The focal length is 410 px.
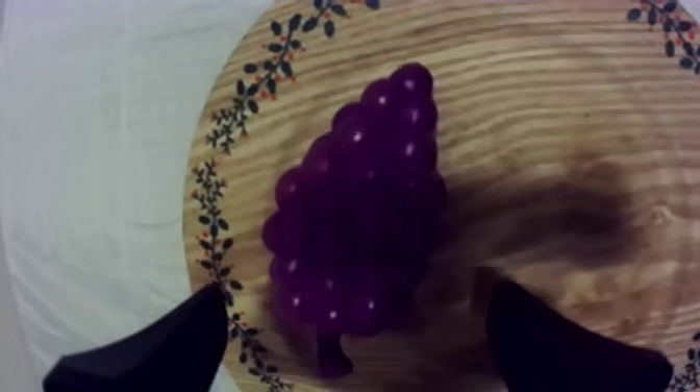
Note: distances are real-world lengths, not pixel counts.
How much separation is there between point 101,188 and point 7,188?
15.1cm

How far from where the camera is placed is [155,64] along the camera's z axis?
0.209 meters

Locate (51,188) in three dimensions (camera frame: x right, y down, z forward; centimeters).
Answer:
(-24.5, -0.9, 26.5)

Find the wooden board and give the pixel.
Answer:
(541, 125)

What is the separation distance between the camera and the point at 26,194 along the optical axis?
0.280 meters

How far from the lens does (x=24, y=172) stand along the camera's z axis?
27.5 centimetres

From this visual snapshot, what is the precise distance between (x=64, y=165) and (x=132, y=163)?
0.286ft

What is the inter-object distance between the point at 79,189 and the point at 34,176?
79 mm

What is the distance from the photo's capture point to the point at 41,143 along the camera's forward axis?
0.260 m

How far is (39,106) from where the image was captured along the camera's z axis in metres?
0.255

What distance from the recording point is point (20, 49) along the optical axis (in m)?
0.250

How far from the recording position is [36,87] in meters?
0.252

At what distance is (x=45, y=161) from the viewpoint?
262 millimetres

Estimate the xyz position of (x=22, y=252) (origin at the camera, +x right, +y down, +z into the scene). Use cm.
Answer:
(-32.1, 5.2, 29.6)

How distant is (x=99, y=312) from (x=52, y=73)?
19.6cm
